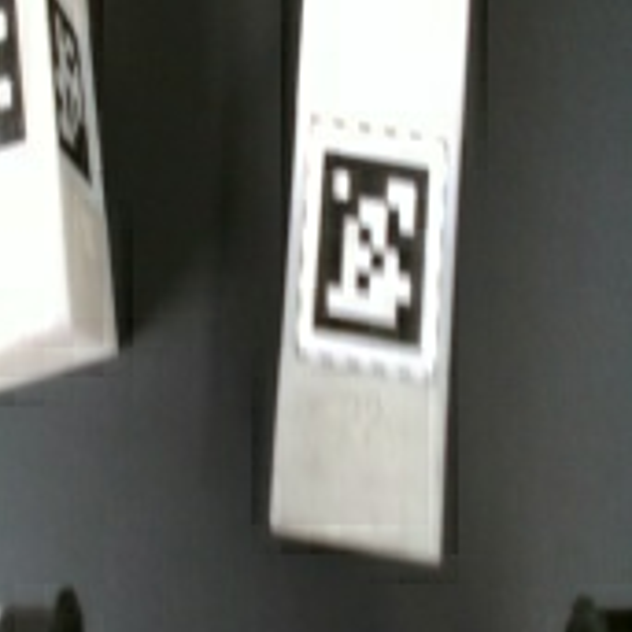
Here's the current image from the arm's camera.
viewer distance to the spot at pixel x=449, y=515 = 5.2 inches
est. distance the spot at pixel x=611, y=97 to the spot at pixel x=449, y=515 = 2.7 inches
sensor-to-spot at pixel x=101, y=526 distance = 5.0 inches
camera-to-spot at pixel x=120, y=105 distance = 5.3 inches
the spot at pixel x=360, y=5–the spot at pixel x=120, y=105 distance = 2.4 inches
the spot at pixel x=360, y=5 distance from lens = 4.2 inches
